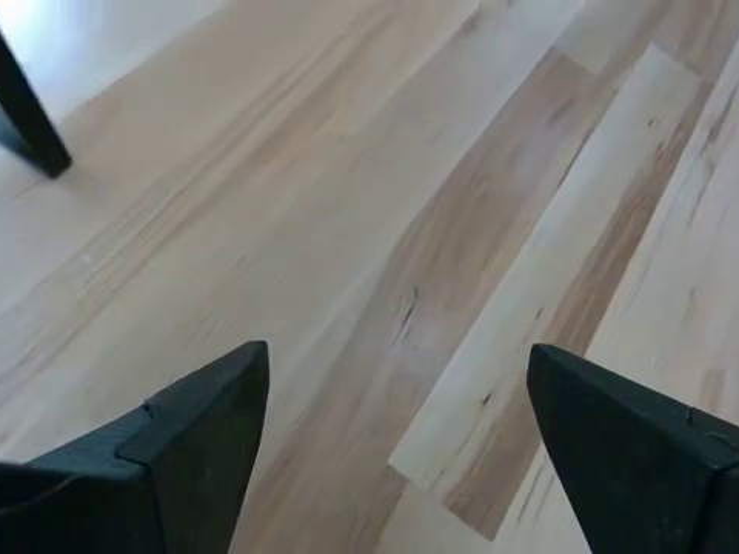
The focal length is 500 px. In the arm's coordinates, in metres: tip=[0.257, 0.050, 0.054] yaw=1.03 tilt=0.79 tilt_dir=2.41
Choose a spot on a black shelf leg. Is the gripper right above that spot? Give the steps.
Black shelf leg: at (6, 94)
Where the gripper would land: (354, 420)
Error right in the picture ≈ -0.114 m
Error up in the picture ≈ 0.082 m
Picture right, in the arm's axes = (cos(yaw), sin(yaw)) = (cos(1.03), sin(1.03)) = (0.515, 0.857)
Picture up, in the arm's axes = (-sin(yaw), cos(yaw)) = (-0.857, 0.515)
Move = error right * picture right + error up * picture up = -0.114 * (0.515, 0.857) + 0.082 * (-0.857, 0.515) = (-0.129, -0.055) m
New position = tip + move = (0.257, 0.050) + (-0.129, -0.055) = (0.128, -0.005) m
Distance to move = sqrt((-0.129)^2 + (-0.055)^2) = 0.140 m
Lined up (within 0.02 m)? 0.140 >= 0.02, so no
